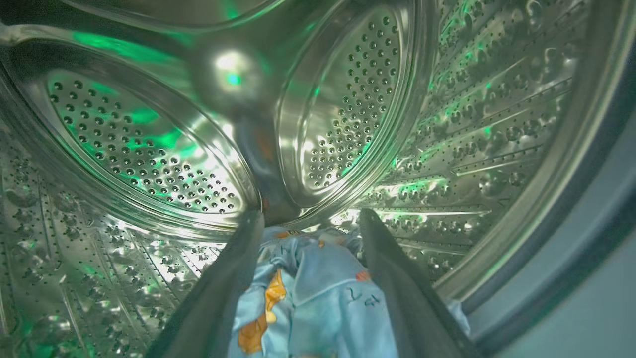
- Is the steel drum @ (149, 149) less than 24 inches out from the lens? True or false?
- True
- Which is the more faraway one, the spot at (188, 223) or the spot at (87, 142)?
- That's the spot at (188, 223).
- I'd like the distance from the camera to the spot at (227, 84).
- Depth: 12.1 inches.
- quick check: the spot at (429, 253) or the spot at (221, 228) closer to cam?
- The spot at (429, 253) is closest.
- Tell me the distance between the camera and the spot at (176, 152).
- Its depth is about 13.8 inches.
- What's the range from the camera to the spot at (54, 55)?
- The camera is 9.9 inches from the spot at (54, 55).
